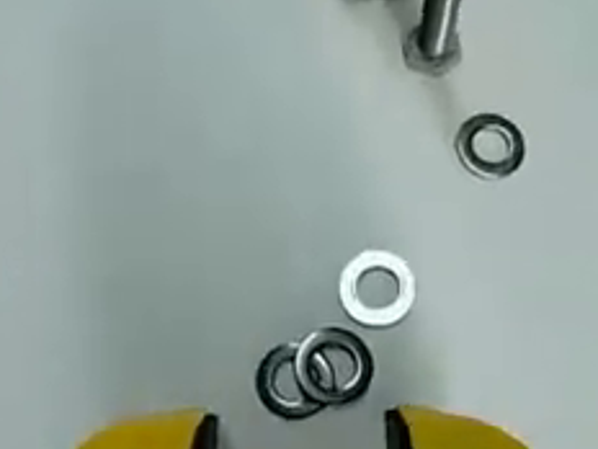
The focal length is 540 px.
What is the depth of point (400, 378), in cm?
12.6
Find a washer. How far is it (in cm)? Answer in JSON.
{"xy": [375, 261], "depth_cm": 13.7}
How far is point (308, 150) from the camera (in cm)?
15.1
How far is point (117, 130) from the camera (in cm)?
16.3
